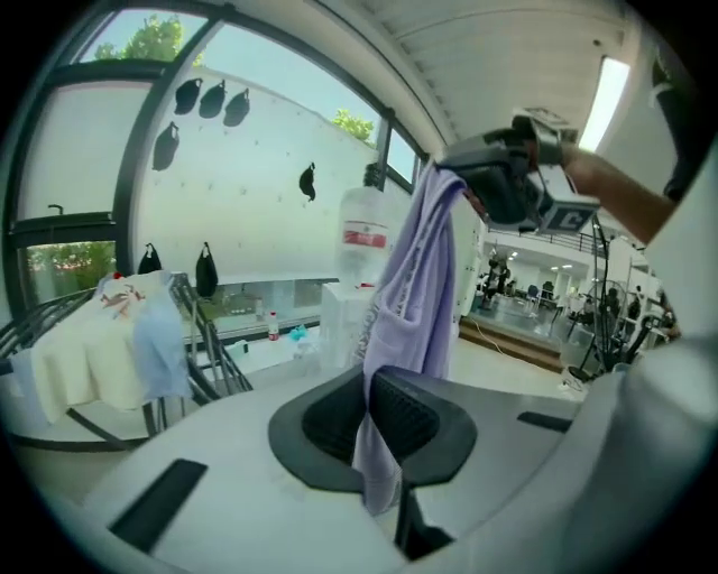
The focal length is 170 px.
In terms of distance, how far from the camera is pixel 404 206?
6.067 feet

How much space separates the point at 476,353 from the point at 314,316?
2087mm

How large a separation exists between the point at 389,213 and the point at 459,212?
1544 mm

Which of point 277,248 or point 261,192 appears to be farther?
point 277,248

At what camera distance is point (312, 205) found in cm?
111.0

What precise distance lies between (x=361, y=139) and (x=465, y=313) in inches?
110.41

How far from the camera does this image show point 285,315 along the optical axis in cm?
121.2

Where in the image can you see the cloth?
(417, 264)

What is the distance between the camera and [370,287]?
0.775 meters

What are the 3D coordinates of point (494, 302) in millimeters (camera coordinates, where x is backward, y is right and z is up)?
(-4018, 3738, -443)

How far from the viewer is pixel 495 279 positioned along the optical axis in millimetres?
3698

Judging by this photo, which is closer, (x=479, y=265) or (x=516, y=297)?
(x=479, y=265)

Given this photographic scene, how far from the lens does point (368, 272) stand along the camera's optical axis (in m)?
0.744

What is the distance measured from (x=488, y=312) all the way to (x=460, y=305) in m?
1.671

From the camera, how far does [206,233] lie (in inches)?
27.69

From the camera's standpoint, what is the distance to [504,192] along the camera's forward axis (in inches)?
5.24

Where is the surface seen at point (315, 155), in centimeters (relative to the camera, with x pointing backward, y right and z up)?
(-99.7, -32.2, 93.3)

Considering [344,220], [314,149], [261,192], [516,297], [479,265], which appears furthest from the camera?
[516,297]
